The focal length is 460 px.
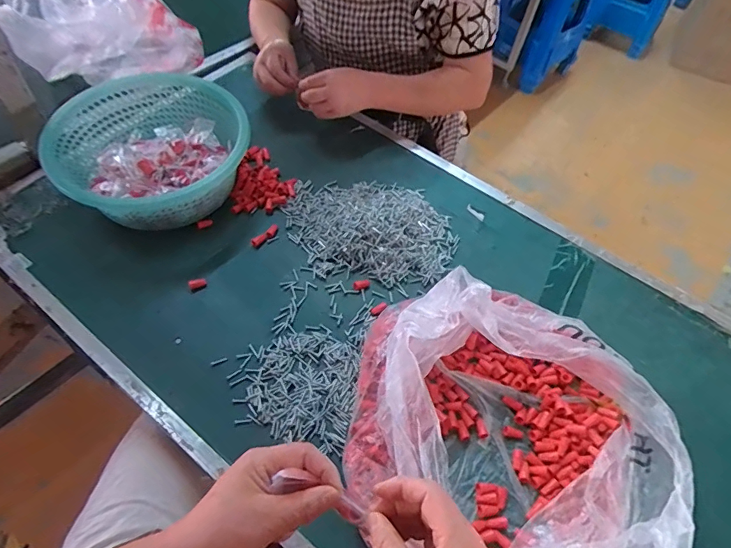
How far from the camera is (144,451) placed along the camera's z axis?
54.1 centimetres

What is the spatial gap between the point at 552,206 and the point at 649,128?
85.2cm

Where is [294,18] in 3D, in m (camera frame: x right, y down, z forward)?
(-0.155, -0.557, 1.002)

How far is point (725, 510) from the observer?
20.38 inches

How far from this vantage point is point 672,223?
73.86 inches

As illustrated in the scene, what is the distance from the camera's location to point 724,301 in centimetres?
169.0

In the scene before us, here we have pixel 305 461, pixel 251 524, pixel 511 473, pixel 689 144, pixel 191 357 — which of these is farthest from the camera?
pixel 689 144

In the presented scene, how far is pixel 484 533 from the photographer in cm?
48.8

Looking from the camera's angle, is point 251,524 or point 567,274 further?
point 567,274

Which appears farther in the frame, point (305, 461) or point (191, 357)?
point (191, 357)

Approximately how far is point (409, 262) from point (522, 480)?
319 mm

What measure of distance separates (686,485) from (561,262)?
13.48 inches

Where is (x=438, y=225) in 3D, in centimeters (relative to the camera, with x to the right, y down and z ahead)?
(11.5, -7.6, 72.5)

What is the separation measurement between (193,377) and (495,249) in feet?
1.561

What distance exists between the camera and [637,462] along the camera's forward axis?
52.0 cm

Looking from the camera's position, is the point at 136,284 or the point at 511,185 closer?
the point at 136,284

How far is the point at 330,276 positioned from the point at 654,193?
6.200ft

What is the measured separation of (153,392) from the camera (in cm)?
55.1

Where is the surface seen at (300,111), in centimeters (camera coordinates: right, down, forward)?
(-11.7, -29.3, 82.7)

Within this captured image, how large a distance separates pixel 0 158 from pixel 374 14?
648 millimetres

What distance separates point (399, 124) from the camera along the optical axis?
37.59 inches

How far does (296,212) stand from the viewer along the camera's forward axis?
71.7cm

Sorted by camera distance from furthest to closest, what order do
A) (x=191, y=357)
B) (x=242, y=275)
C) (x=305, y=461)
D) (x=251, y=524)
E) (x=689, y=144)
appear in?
(x=689, y=144)
(x=242, y=275)
(x=191, y=357)
(x=305, y=461)
(x=251, y=524)
